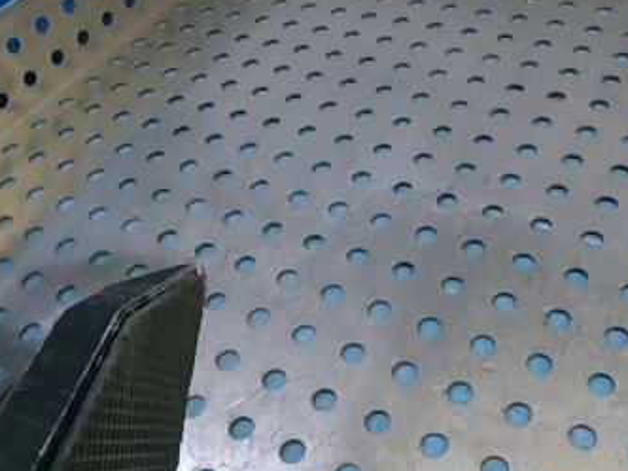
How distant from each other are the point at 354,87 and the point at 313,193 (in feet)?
0.19

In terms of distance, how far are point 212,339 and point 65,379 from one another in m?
0.14

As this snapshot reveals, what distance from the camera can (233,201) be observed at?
25.3 cm

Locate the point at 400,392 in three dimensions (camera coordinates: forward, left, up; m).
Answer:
(0.191, -0.022, -0.041)

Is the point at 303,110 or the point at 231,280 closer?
the point at 231,280

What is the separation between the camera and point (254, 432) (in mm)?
191

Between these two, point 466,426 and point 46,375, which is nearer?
point 46,375

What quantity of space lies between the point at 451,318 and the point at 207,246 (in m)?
0.08

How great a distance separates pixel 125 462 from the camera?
74mm

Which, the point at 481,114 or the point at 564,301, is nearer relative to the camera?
the point at 564,301

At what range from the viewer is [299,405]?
0.635 feet

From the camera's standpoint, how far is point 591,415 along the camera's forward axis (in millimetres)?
176

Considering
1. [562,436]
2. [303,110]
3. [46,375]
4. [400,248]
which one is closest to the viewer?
[46,375]

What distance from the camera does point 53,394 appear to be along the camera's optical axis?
0.07 metres

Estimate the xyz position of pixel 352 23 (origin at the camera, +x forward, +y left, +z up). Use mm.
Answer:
(316, -16, 90)

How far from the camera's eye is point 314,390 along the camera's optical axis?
0.20 metres

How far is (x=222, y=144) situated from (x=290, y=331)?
9.3cm

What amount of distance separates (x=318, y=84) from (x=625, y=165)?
0.393 ft

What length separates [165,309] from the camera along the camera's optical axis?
0.09m

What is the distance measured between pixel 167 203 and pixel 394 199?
78 millimetres

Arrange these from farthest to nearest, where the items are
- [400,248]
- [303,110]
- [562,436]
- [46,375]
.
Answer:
[303,110]
[400,248]
[562,436]
[46,375]

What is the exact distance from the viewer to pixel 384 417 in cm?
18.8

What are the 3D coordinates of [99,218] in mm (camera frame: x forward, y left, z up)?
(259, 73, 6)
